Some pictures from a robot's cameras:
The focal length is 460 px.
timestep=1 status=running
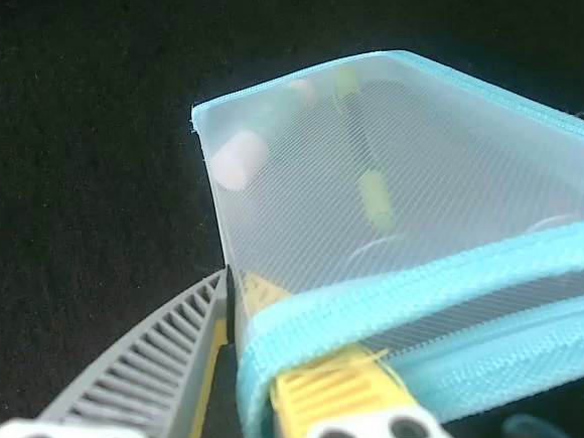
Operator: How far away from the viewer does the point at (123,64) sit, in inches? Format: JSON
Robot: {"estimate_in": 11.0}
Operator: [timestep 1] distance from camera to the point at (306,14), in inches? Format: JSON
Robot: {"estimate_in": 10.9}
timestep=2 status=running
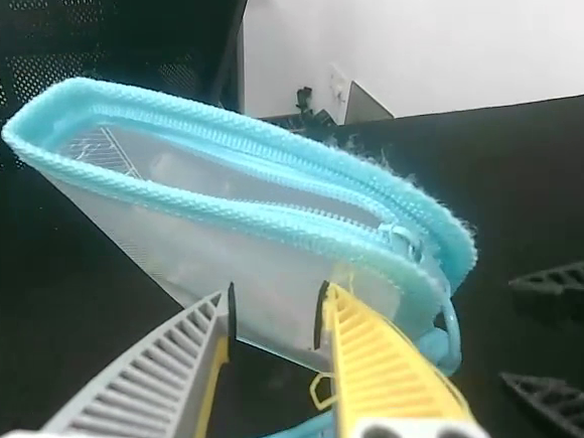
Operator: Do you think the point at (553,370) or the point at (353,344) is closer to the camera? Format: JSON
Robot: {"estimate": "point at (353,344)"}
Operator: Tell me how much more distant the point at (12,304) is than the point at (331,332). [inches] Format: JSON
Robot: {"estimate_in": 8.8}
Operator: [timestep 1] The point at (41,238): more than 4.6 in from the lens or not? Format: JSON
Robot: {"estimate": true}
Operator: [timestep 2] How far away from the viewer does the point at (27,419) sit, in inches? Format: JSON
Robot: {"estimate_in": 10.7}
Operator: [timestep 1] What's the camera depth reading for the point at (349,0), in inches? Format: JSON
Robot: {"estimate_in": 10.9}
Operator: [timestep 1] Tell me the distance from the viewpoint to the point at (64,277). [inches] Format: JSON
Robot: {"estimate_in": 10.7}
